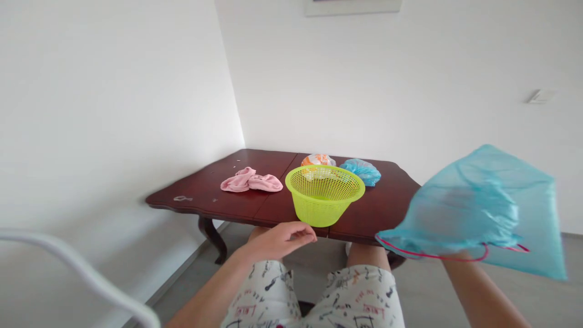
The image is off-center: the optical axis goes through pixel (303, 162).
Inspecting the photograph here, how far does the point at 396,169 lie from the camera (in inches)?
40.80

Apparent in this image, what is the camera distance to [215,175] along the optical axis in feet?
2.83

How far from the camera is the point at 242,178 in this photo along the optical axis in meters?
0.70

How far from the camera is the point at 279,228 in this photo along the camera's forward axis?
34.9 cm

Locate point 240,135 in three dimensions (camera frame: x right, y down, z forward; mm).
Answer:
(-554, -310, 1245)

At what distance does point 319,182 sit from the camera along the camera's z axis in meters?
0.45

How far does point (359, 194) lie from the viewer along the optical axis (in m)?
0.42

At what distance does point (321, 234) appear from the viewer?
52.1cm

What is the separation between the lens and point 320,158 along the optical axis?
835 mm

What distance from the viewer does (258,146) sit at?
1331 millimetres

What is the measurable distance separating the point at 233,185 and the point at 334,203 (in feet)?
1.72

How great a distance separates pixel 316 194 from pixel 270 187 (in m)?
0.36

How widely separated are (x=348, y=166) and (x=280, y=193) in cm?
40.9

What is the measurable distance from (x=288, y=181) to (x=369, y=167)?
0.55m

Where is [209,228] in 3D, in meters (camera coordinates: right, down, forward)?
(-0.516, 0.488, 0.777)

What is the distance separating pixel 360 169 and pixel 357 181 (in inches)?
13.44

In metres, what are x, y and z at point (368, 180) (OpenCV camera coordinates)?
(0.359, 0.139, 0.785)
